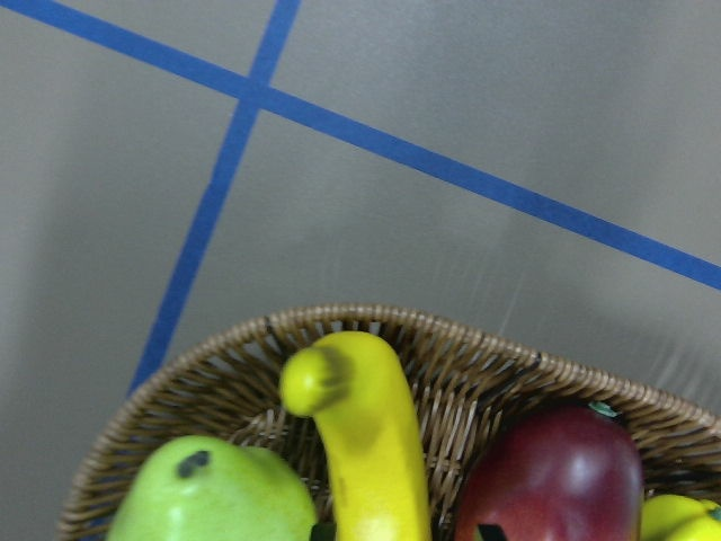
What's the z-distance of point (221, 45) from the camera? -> ~21.8 cm.
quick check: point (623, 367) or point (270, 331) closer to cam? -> Point (270, 331).
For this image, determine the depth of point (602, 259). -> ~23.0 cm.
